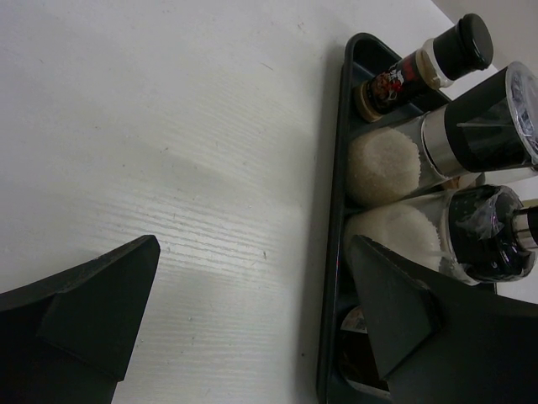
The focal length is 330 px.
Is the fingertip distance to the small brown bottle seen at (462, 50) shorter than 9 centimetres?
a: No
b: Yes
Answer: a
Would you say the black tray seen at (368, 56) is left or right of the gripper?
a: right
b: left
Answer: a
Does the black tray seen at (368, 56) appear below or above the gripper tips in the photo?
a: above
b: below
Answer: a
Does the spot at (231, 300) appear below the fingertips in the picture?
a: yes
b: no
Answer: a
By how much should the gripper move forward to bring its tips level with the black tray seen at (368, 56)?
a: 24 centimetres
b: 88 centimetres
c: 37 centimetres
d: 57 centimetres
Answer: a
